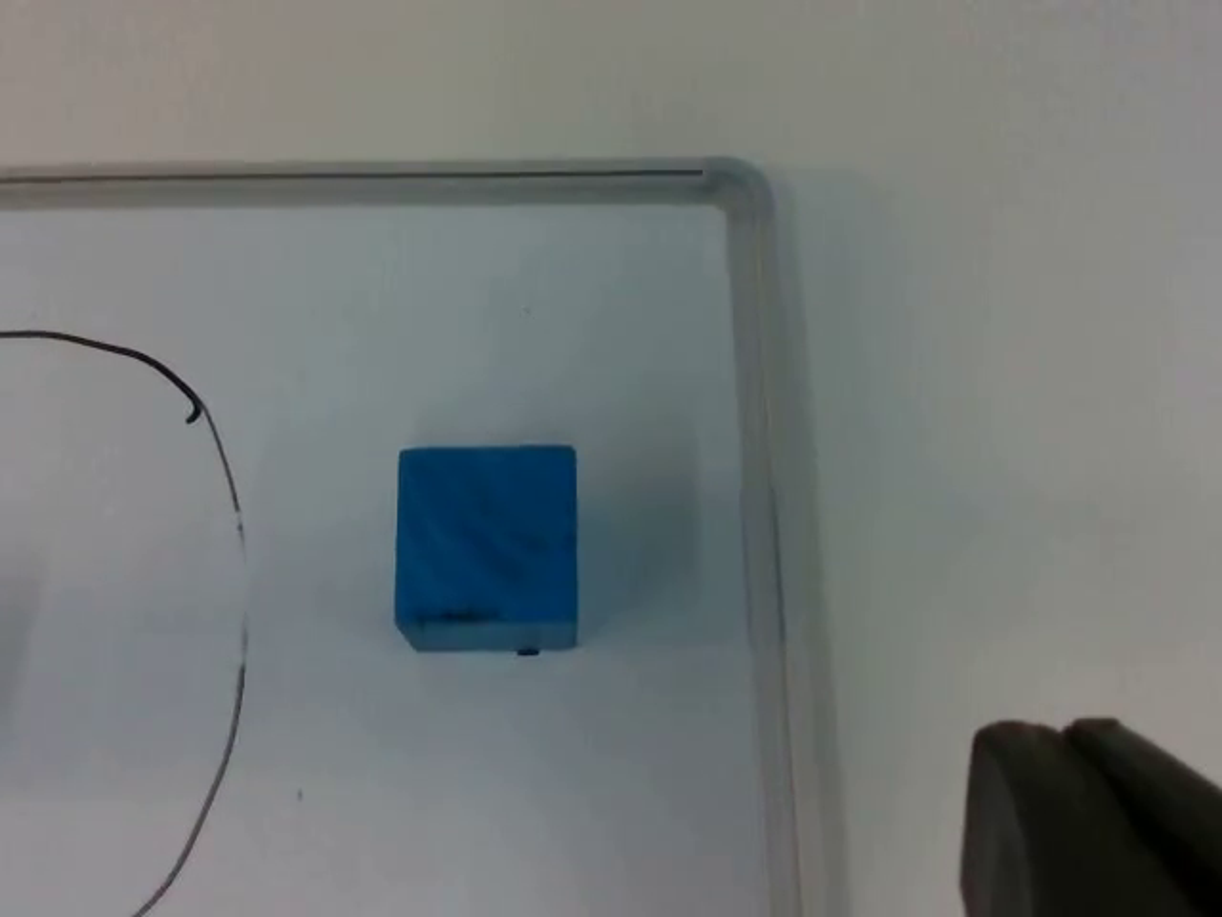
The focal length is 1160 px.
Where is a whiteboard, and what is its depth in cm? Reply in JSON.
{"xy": [583, 782], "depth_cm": 34.7}
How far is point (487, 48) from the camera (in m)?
0.429
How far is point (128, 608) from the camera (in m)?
0.362
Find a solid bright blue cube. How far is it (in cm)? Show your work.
Location: (485, 553)
Edges: (398, 549), (575, 549)
Span in the image = 575 − 398 = 177 px
Real span ≈ 4.8 cm
Depth = focal length × real span ÷ span in the image = 1160 × 4.8 ÷ 177 = 31.5 cm
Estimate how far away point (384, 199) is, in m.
0.405
